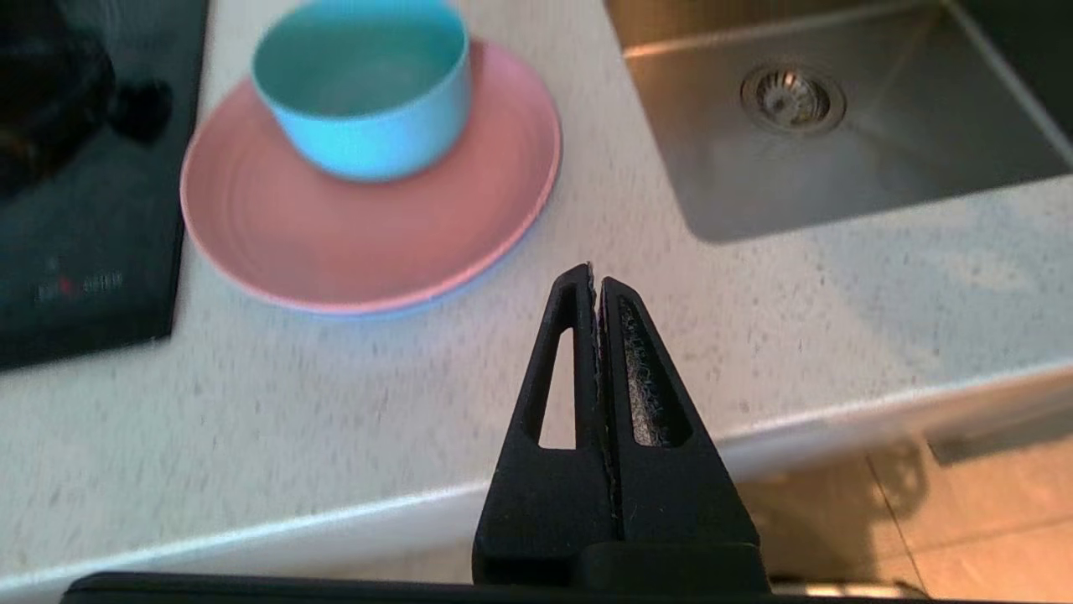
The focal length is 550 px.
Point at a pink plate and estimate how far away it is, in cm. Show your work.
Location: (292, 243)
Edges: (184, 215), (561, 155)
Span in the image = sqrt((561 - 184)**2 + (215 - 155)**2) = 382 px
Real span ~ 19.2 cm
Depth = focal length * real span / span in the image = 550 * 19.2 / 382 = 27.6 cm
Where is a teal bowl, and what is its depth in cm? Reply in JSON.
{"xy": [363, 83], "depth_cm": 32.9}
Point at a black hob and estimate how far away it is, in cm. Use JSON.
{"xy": [75, 218], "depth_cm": 32.3}
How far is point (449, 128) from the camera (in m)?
0.294
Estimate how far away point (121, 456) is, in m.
0.271
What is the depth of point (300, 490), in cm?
25.8
